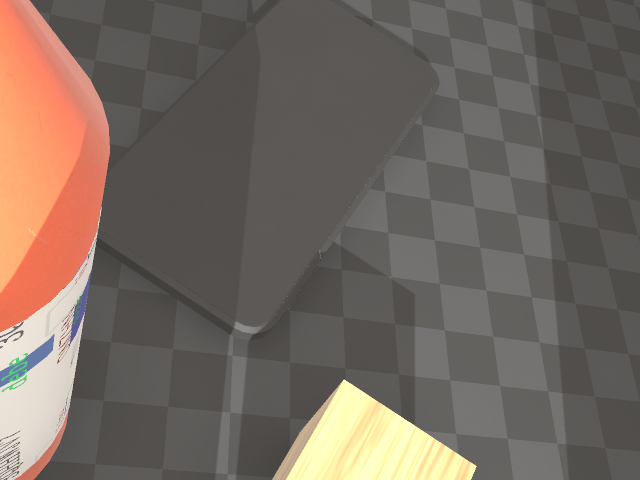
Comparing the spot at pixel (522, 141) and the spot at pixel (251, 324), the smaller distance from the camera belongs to the spot at pixel (251, 324).
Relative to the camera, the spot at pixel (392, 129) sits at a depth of 12.9in.
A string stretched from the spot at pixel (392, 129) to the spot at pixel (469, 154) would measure 1.5in.
